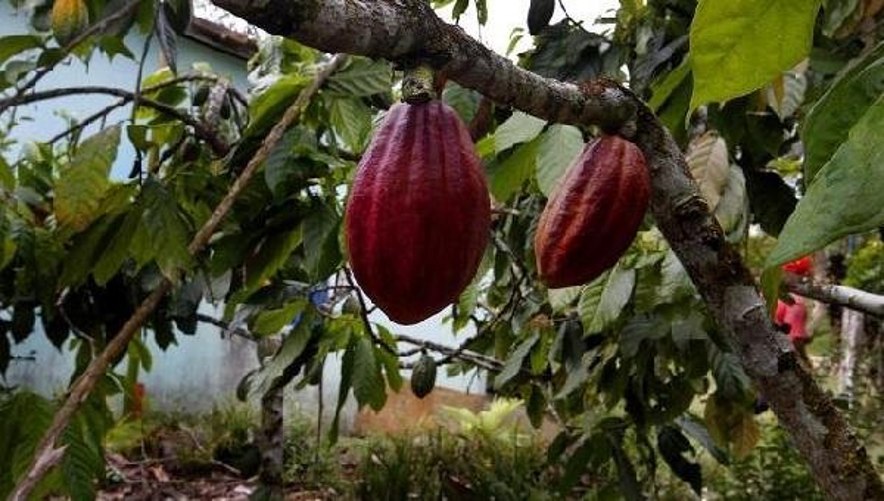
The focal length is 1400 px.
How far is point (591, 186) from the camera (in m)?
1.533
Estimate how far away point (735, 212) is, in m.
1.935
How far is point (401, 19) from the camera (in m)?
1.373
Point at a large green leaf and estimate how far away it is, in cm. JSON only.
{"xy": [86, 180], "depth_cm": 221.1}
